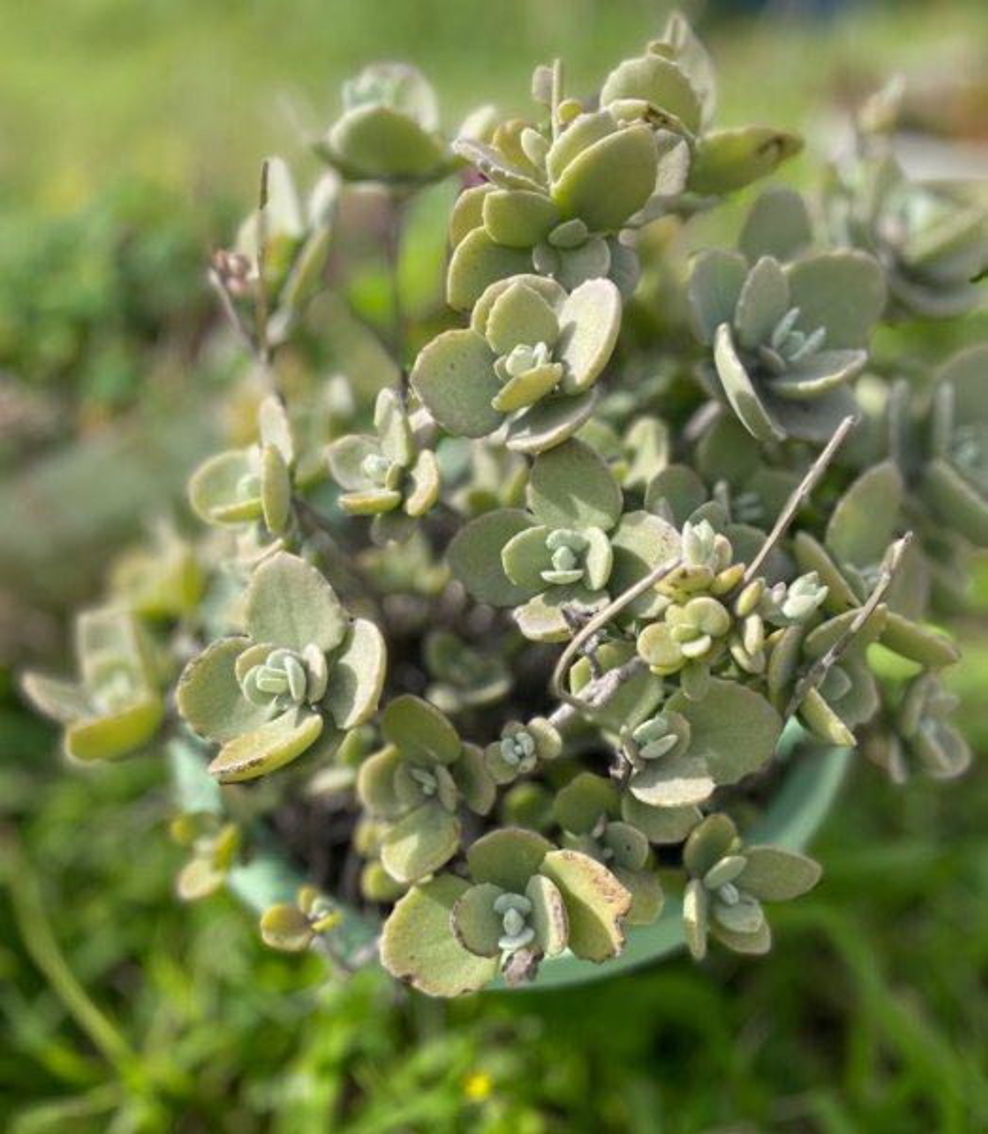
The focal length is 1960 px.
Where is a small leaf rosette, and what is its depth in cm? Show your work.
Position in the image: (505, 915)
Endpoints: (382, 949), (620, 885)
Size in pixels = sqrt((620 - 382)**2 + (949 - 885)**2) = 246 px
Real size ~ 8.3 cm
Depth = focal length * real size / size in pixels = 1960 * 8.3 / 246 = 66.1 cm
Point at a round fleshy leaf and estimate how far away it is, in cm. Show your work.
Position in the image: (433, 942)
Endpoints: (410, 891), (454, 995)
Size in pixels = sqrt((454 - 410)**2 + (995 - 891)**2) = 113 px
Real size ~ 3.8 cm
Depth = focal length * real size / size in pixels = 1960 * 3.8 / 113 = 65.9 cm
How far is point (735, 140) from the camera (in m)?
0.71
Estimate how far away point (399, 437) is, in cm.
67.6
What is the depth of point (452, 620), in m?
0.84
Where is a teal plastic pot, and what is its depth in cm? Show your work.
Position in the image: (556, 970)
Endpoints: (233, 885), (817, 828)
Size in pixels = sqrt((817 - 233)**2 + (885 - 828)**2) = 587 px
Real size ~ 24.0 cm
Depth = focal length * real size / size in pixels = 1960 * 24.0 / 587 = 80.1 cm
